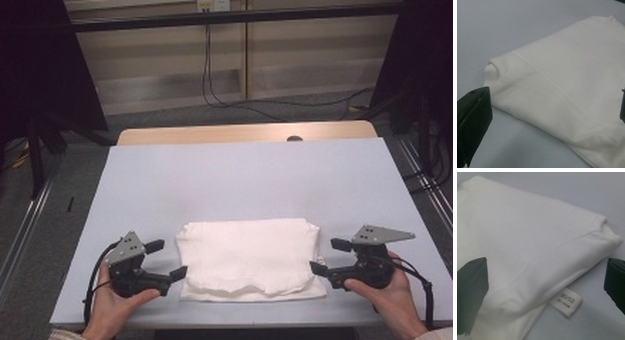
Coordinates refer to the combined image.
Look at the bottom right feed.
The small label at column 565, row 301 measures 0.021 m across.
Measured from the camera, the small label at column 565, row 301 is 0.133 m away.
